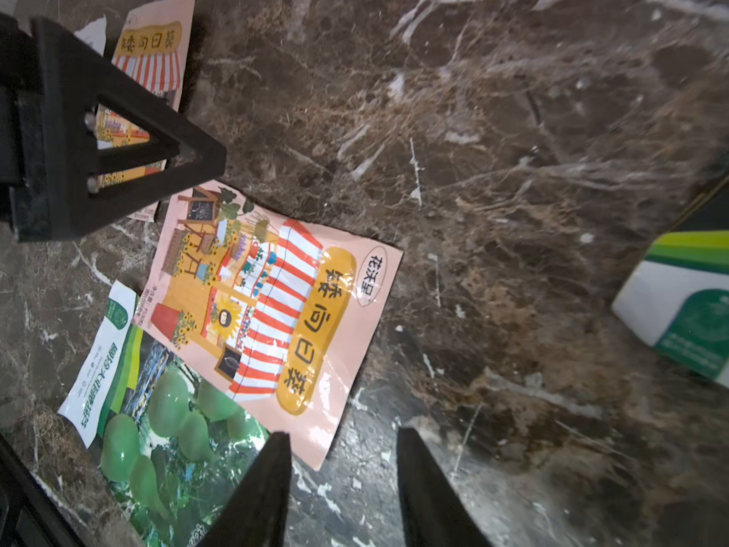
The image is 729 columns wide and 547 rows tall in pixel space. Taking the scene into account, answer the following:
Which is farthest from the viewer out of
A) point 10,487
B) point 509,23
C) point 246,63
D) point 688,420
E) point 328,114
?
point 10,487

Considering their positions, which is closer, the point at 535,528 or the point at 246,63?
the point at 535,528

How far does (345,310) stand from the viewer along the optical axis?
0.16m

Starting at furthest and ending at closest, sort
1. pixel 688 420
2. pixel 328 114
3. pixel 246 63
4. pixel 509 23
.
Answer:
pixel 246 63 → pixel 328 114 → pixel 509 23 → pixel 688 420

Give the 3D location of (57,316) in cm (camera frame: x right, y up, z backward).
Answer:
(-28.5, -3.7, -26.2)

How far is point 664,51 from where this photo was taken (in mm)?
130

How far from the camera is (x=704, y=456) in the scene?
11.3 cm

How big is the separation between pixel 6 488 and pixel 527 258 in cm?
44.1

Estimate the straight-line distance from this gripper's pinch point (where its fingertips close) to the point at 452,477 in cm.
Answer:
7.1

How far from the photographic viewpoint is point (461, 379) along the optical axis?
141 mm

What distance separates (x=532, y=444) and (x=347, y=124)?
0.560ft

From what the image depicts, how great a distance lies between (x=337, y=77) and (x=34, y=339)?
1.174ft

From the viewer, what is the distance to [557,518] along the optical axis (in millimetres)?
125

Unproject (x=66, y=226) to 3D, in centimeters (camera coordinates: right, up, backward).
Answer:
(-10.7, 1.6, -10.2)

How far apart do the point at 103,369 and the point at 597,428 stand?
30.6cm

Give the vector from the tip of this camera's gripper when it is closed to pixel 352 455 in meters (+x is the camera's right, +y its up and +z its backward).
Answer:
(0.000, -0.035, -0.059)

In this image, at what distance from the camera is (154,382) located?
0.671 ft

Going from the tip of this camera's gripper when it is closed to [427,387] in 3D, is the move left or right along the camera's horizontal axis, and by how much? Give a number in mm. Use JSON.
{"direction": "right", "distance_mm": 36}

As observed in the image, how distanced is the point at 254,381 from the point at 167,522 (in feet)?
0.34

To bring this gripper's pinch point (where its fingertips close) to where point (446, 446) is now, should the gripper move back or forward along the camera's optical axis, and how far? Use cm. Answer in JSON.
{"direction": "forward", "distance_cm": 4.5}

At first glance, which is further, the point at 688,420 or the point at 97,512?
the point at 97,512

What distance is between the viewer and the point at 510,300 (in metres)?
0.14

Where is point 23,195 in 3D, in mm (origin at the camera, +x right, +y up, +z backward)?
(-113, 24, -92)

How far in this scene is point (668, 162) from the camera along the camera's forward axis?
12.5 cm

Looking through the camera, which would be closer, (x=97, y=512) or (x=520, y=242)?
(x=520, y=242)

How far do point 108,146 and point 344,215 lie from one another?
239mm

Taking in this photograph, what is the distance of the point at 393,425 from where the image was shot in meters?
0.15
